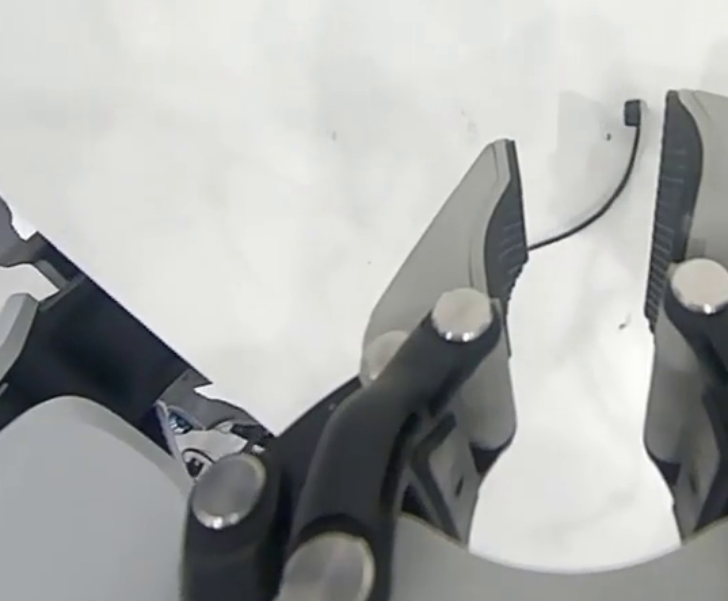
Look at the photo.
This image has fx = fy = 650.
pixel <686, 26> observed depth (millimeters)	108
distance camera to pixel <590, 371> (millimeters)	196
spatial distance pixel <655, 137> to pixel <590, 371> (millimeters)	88
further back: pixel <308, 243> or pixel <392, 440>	pixel <308, 243>
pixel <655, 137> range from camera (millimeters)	129
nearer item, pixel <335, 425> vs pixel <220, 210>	pixel <335, 425>
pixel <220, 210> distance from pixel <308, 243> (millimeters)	31
